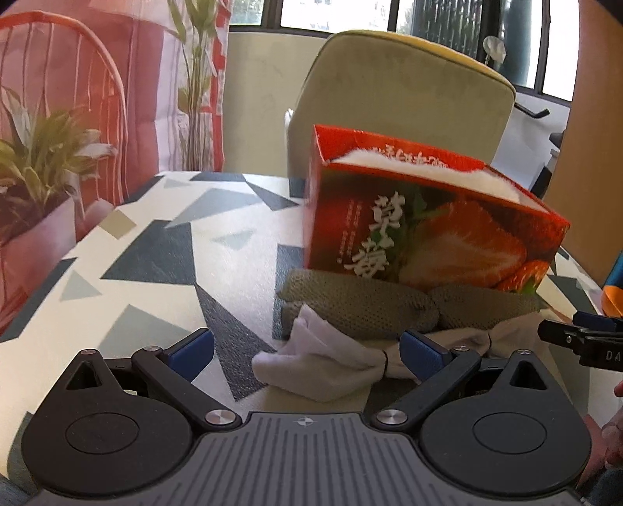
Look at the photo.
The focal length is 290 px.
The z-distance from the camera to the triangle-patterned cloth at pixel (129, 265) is 0.283 m.
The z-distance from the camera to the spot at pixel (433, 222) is 0.242 m.
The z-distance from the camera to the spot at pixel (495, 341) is 0.230 m.
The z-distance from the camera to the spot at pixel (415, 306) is 0.249 m.
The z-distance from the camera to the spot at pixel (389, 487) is 0.039 m.
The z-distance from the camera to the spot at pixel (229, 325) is 0.238 m.
